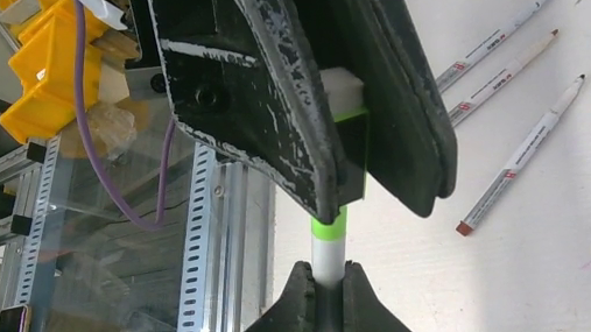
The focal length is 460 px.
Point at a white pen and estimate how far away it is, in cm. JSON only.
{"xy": [550, 119], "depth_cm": 29.8}
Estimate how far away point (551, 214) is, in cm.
29.0
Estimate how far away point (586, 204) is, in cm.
28.1
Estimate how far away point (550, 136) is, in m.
0.304
